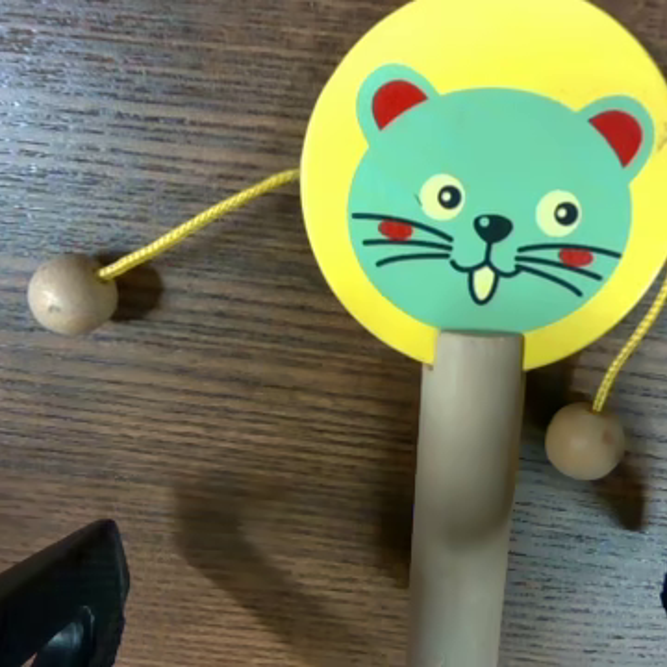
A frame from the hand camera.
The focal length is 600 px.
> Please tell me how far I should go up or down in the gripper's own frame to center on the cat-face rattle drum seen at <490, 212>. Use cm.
Up 5.2 centimetres
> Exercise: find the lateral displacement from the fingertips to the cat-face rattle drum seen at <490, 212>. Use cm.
Right 1.1 centimetres
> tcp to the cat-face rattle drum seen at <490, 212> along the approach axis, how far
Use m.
0.007 metres
